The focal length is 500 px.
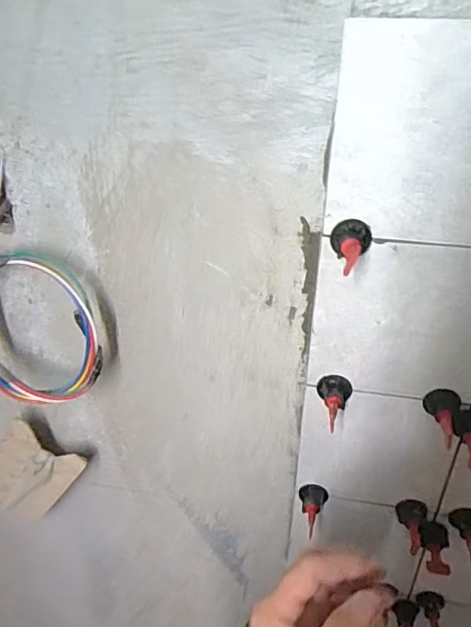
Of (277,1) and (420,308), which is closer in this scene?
(277,1)

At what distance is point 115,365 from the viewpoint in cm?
53.6

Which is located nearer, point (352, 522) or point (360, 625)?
point (360, 625)

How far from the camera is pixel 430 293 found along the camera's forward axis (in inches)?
15.82

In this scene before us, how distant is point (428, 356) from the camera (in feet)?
1.421

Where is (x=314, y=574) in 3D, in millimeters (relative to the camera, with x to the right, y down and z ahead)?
(54, 181, 344)

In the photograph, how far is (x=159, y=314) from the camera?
1.627 ft

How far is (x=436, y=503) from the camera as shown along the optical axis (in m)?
0.517

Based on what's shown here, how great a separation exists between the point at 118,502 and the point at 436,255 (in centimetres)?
50.4

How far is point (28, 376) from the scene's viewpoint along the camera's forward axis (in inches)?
22.46

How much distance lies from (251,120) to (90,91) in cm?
13.6

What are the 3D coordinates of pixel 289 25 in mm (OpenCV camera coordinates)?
(38, -201, 346)

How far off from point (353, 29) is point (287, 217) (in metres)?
0.144

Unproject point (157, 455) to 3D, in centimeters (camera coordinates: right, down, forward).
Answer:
(-9.4, 17.2, 59.9)

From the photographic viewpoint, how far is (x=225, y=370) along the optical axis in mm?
517

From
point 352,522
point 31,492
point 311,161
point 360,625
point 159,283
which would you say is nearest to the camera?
point 360,625

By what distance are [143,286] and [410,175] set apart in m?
0.259

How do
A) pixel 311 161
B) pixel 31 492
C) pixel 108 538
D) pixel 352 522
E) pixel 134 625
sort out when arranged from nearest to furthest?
pixel 311 161
pixel 352 522
pixel 31 492
pixel 108 538
pixel 134 625

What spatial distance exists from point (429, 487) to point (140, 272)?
0.365 m

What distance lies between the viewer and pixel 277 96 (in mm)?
369

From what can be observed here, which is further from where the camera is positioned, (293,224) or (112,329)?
(112,329)

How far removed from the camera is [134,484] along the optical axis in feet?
2.065

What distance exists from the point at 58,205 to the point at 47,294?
96mm
